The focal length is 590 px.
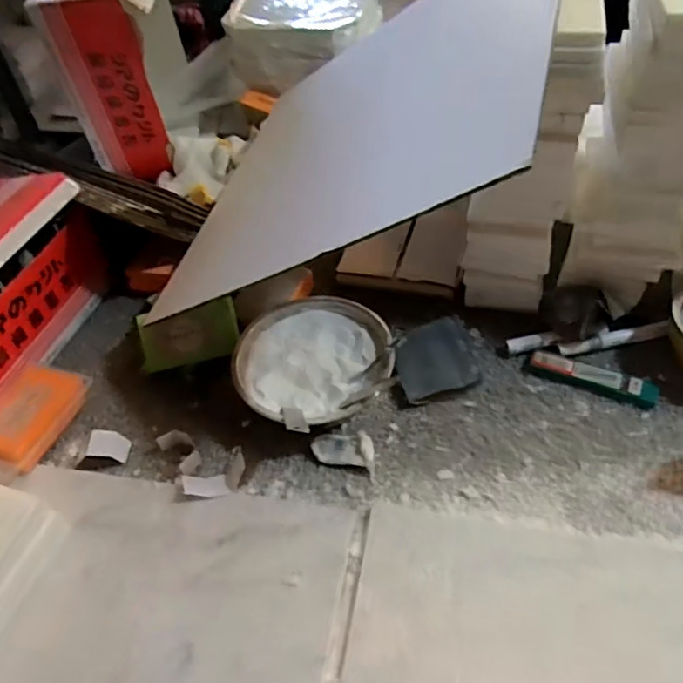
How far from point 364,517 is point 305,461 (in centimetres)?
7.5

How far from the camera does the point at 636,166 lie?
0.501m

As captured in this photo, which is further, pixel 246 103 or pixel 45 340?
pixel 246 103

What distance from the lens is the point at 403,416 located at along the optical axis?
0.556 m

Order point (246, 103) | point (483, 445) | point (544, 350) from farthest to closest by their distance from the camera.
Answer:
point (246, 103) > point (544, 350) > point (483, 445)

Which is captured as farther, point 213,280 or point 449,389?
point 213,280

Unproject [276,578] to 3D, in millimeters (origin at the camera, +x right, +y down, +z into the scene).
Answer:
(-49, 181, 453)

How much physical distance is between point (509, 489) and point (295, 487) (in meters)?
0.180

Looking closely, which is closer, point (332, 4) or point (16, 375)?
point (16, 375)

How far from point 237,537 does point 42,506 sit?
0.508 feet

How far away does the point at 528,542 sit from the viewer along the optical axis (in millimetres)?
462

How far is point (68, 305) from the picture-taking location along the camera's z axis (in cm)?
63.2

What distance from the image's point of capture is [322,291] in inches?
26.13

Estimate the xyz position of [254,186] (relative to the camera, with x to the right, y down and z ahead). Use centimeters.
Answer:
(-10.3, -18.3, 70.3)

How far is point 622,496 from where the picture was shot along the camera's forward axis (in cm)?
48.4

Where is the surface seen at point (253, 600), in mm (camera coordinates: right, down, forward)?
(-65, 193, 443)

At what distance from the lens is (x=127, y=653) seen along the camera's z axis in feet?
1.399

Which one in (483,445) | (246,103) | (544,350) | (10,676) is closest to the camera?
(10,676)

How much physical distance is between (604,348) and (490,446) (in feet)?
0.545

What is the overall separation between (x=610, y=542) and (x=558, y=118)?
339mm

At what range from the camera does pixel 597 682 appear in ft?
1.288

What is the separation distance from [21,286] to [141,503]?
24.3 cm

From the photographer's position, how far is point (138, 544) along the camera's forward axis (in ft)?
1.566
